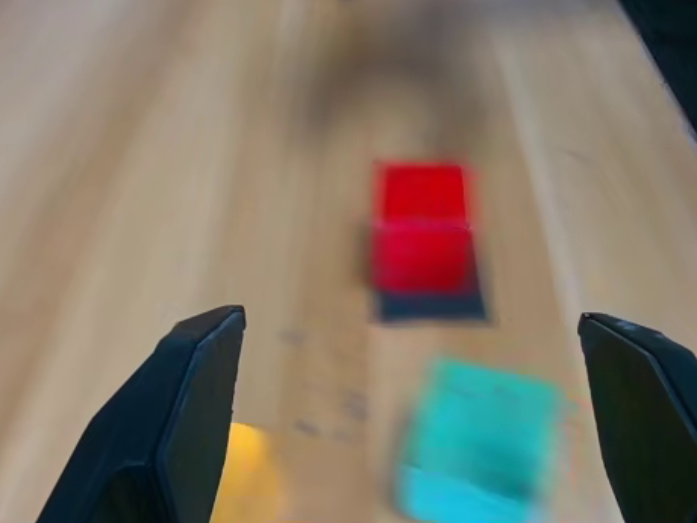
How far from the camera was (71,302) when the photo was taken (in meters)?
0.284

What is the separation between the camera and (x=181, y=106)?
39.2 cm

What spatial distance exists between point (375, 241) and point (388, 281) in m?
0.025

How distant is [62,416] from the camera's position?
242 millimetres

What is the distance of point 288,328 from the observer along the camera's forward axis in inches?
10.35

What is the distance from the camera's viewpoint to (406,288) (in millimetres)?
270

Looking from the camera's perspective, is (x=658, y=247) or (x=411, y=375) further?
(x=658, y=247)

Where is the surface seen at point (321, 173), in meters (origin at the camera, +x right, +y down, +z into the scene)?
(-0.014, -0.048, 0.335)

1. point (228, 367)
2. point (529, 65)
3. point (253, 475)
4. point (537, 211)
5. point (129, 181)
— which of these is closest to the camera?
point (228, 367)

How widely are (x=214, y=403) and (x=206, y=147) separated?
27.9 cm

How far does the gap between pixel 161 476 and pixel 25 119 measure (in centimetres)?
38.5

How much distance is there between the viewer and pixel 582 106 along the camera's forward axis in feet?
1.161

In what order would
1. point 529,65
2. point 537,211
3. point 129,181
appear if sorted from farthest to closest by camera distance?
point 529,65 > point 129,181 > point 537,211

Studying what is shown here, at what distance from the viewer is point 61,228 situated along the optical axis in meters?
0.321

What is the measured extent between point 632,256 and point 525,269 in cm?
5.0

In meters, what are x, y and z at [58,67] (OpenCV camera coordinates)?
(-0.203, -0.135, 0.437)

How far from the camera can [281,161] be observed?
34.5cm

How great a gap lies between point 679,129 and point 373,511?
26.7 cm

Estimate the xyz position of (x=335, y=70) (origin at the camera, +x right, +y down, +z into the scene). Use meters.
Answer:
(-0.008, -0.126, 0.406)

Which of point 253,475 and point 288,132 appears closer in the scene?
point 253,475

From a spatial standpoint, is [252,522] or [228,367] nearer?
[228,367]

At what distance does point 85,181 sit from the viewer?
346 mm

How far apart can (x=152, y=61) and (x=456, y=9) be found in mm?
221
